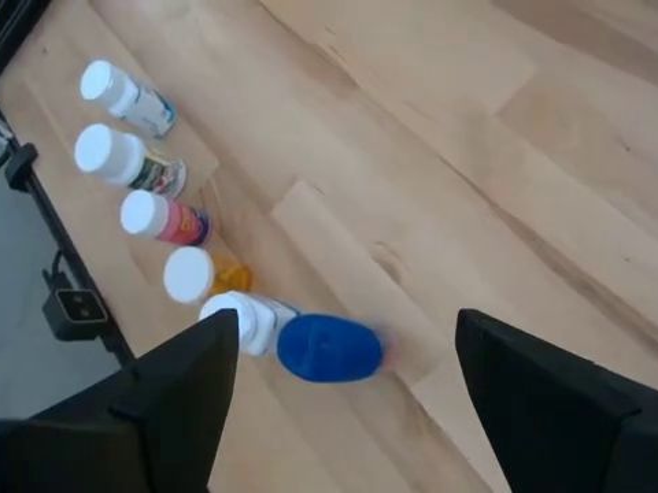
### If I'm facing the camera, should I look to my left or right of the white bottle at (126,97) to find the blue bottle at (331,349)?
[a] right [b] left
b

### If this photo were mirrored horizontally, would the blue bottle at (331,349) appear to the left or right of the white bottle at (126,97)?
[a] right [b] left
b

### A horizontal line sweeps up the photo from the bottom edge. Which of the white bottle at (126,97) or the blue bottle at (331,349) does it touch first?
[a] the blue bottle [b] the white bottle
a

